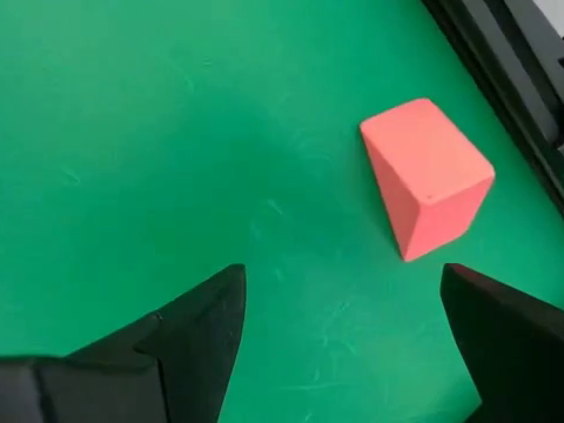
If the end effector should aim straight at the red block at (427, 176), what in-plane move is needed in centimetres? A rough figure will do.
right 3, up 2
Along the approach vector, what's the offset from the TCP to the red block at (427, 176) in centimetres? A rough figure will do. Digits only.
3
